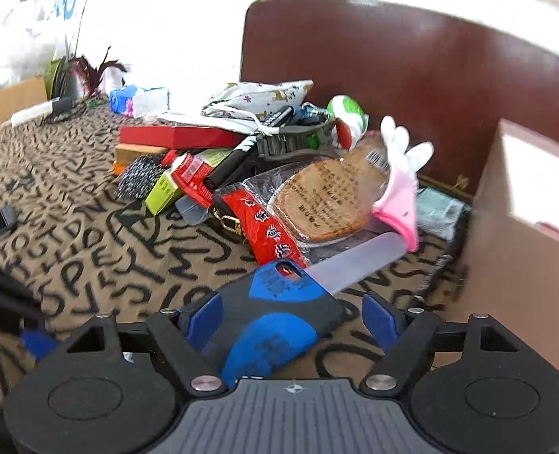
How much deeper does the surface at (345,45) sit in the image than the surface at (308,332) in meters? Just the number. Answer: 0.182
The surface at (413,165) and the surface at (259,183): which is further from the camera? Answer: surface at (413,165)
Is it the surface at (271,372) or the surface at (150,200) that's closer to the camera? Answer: surface at (271,372)
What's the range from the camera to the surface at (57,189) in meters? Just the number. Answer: 0.322
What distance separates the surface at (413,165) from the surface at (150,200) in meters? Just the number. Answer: 0.294
